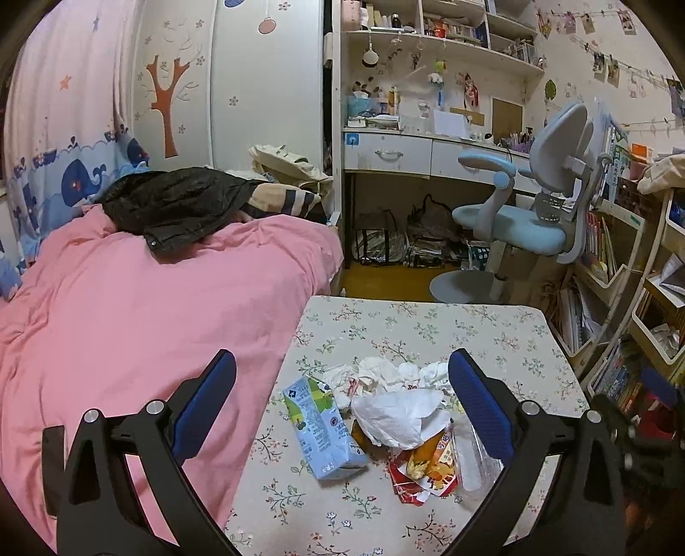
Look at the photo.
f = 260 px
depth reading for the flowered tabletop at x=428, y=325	45.2 cm
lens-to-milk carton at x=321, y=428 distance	24.4 cm
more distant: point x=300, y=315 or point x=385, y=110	point x=385, y=110
